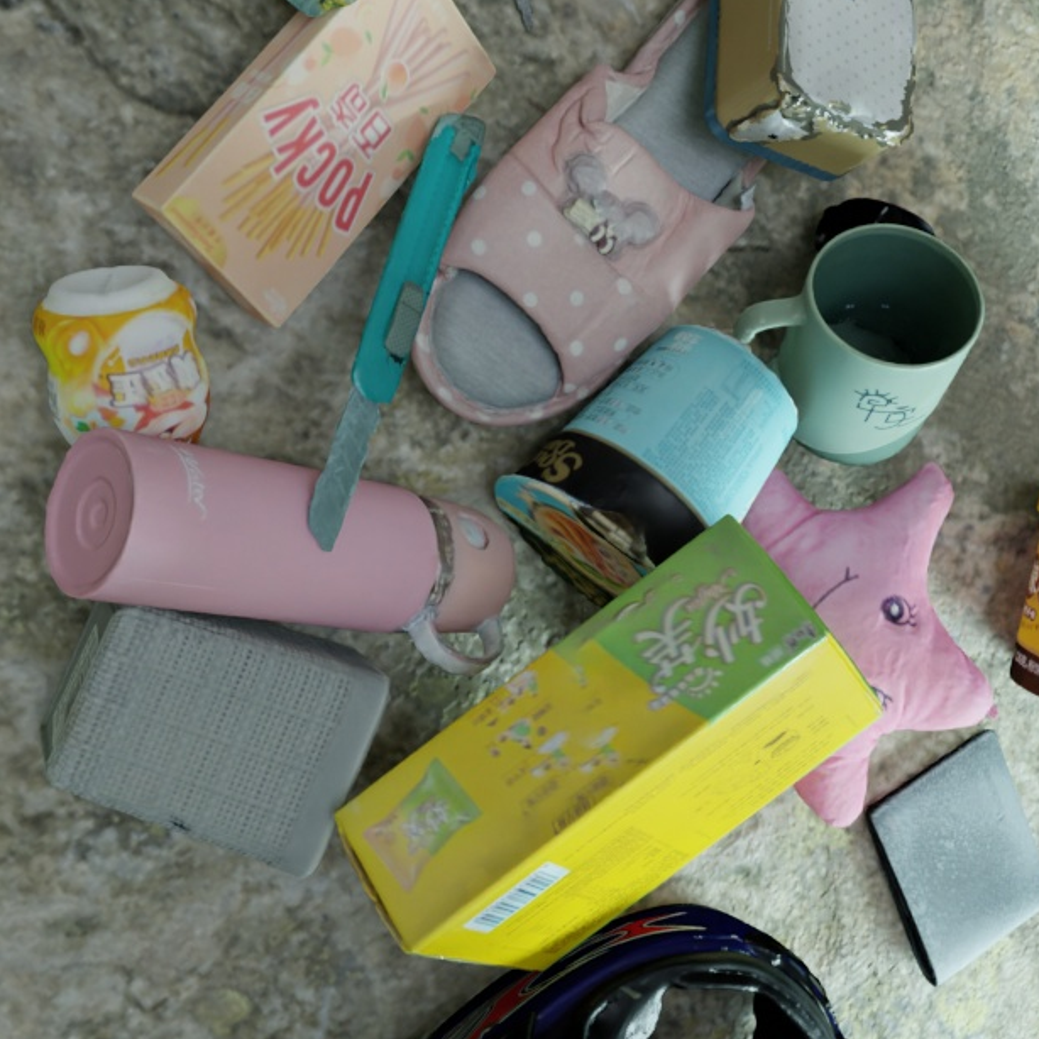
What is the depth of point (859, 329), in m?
0.718
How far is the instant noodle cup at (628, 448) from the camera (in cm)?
73.2
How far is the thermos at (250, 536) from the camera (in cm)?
64.2
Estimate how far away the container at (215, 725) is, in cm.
65.2
